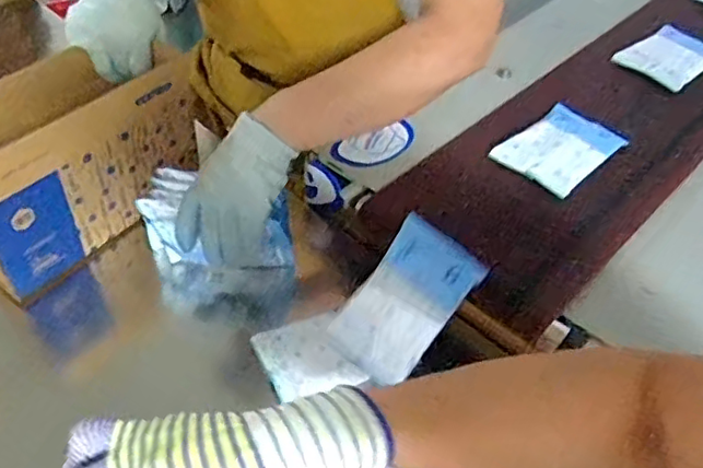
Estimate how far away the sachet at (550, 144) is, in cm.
69.0
